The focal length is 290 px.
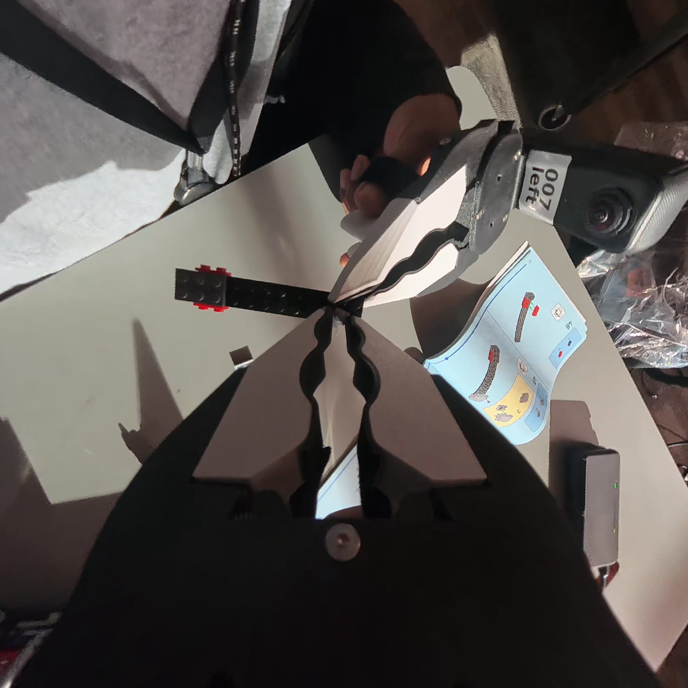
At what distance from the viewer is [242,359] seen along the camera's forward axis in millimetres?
240

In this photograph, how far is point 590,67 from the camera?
1.367 meters

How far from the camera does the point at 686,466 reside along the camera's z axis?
1450mm

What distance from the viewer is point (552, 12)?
1.303 m

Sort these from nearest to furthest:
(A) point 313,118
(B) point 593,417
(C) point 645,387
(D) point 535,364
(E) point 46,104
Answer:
(E) point 46,104 < (A) point 313,118 < (D) point 535,364 < (B) point 593,417 < (C) point 645,387

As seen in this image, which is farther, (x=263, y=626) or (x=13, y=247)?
(x=13, y=247)

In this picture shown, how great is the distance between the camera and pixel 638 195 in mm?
140

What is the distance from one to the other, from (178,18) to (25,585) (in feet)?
1.162

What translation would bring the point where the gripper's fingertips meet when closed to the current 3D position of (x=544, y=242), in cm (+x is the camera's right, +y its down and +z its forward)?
(23.0, -10.1, 17.7)

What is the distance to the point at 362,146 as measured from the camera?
0.235 meters

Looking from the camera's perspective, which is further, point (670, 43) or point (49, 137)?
point (670, 43)

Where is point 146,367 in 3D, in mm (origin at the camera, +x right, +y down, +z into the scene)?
(-151, 18, 221)

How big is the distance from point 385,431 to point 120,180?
8.58 inches

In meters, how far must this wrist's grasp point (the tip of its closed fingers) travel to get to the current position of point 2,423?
0.245

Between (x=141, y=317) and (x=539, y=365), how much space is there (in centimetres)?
38.5

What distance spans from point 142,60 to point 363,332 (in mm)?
165

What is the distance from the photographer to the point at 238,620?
42 millimetres

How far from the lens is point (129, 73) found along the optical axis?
5.30 inches

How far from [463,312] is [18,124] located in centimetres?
32.3

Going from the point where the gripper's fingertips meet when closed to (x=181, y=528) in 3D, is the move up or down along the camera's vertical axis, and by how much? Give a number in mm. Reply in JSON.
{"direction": "down", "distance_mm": 50}

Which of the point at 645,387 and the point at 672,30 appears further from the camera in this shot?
the point at 645,387

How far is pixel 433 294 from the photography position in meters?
0.290

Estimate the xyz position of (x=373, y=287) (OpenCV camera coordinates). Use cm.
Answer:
(1.6, -3.0, 15.2)

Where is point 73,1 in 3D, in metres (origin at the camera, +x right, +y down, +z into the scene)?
(-0.098, -0.124, 0.105)

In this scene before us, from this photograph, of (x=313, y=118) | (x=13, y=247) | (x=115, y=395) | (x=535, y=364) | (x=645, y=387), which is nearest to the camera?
(x=13, y=247)

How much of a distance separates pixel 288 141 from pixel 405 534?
305 mm

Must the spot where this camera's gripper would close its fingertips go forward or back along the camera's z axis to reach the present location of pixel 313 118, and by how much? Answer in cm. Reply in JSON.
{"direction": "forward", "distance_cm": 10.1}
